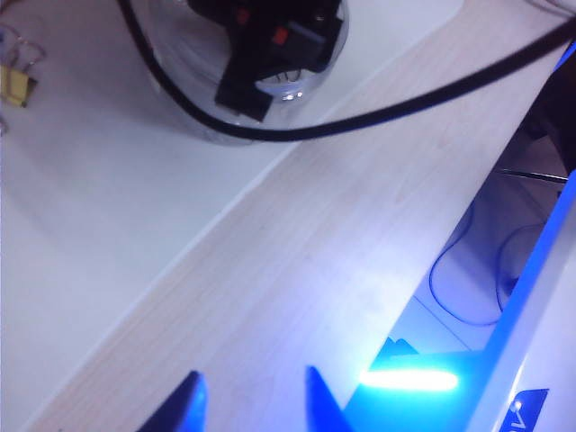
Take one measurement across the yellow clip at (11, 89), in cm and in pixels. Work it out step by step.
Actual size ≈ 1.6 cm
Edge pixels: (6, 100), (20, 71)
Apparent size = √((20 − 6)² + (100 − 71)²) = 32 px
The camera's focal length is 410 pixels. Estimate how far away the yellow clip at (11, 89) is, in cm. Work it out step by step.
Depth = focal length × actual size / apparent size = 410 × 1.6 / 32 = 20.5 cm
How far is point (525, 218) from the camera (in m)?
1.431
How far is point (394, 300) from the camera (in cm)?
33.1
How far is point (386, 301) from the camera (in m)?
0.328
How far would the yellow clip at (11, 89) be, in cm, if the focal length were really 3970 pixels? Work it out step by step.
Depth = focal length × actual size / apparent size = 3970 × 1.6 / 32 = 198.5 cm
